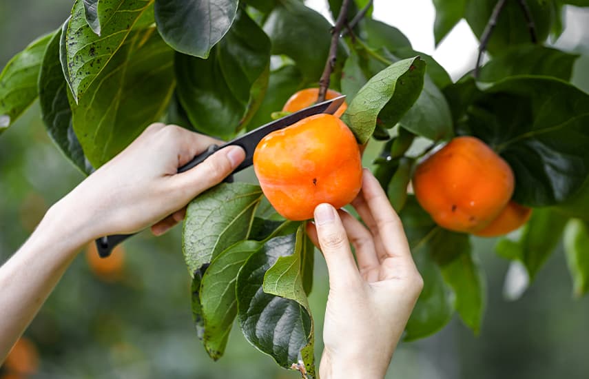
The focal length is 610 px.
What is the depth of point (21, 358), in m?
2.012
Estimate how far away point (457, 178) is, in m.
0.703
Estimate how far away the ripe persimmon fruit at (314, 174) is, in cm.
54.7
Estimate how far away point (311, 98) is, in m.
0.669
